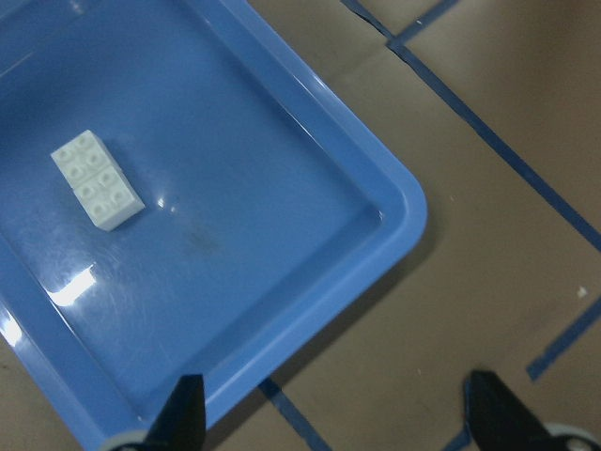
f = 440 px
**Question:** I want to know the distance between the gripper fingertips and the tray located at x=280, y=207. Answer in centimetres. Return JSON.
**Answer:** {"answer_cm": 17.1}

